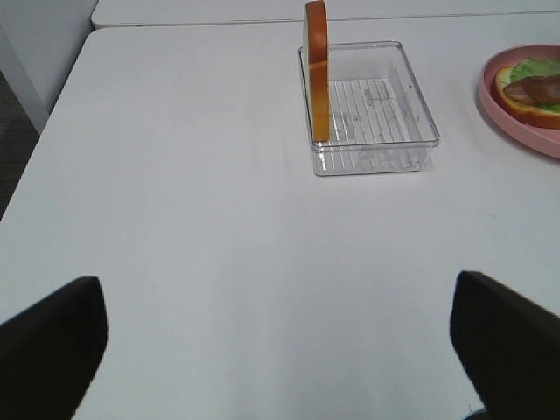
<question>how much do we translate the arm in the plane at right angles to the fingers to target the bread slice at (316,45)
[cm]</question>
<answer>4.3 right; 5.4 up</answer>
<question>Distance from the jaw tips to the bread slice at (316,45) along the approach axis, in cm?</question>
<answer>35.6</answer>
